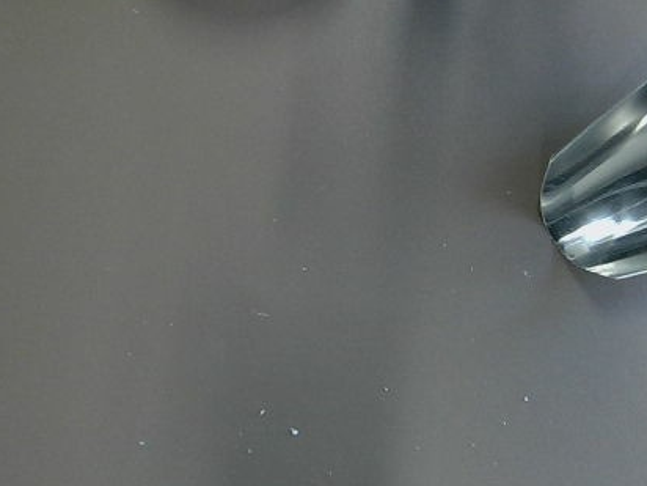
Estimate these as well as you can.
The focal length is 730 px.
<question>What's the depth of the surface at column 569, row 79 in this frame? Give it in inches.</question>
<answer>Close to 14.9 in.</answer>
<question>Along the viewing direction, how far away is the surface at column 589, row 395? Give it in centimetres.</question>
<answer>Roughly 35.8 cm from the viewpoint.</answer>
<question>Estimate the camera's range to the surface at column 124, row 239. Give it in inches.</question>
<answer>15.7 in, roughly.</answer>
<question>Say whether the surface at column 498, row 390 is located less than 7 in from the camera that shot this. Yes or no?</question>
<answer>no</answer>
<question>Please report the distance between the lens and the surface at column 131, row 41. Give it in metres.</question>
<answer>About 0.413 m.</answer>
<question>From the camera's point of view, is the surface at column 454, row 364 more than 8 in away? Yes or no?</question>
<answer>yes</answer>
